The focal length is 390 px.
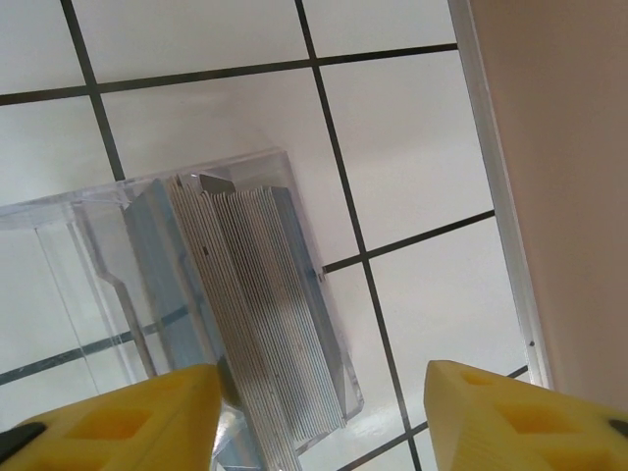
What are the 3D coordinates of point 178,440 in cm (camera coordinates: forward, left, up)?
(6.8, 2.4, -3.5)

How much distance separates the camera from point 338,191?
19.5 centimetres

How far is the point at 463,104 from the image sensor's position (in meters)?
0.226

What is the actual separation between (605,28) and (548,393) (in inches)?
9.02

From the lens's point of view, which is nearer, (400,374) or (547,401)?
(547,401)

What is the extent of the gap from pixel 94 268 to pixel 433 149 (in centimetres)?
17.9

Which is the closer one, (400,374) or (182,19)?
(182,19)

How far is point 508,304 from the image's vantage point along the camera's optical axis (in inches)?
9.35

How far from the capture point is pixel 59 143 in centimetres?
15.1

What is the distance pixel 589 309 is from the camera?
241 mm

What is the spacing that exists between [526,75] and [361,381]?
0.206 meters

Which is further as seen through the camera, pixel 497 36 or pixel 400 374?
pixel 497 36

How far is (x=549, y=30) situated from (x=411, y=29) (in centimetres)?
8.8

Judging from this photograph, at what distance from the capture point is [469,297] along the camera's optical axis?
226 mm

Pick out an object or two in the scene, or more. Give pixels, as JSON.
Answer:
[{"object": "credit cards", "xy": [260, 314]}, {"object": "clear stand", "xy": [89, 217]}]

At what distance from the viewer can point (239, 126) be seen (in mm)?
177

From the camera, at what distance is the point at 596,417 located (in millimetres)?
63

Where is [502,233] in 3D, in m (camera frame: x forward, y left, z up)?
(0.234, -0.115, 0.004)
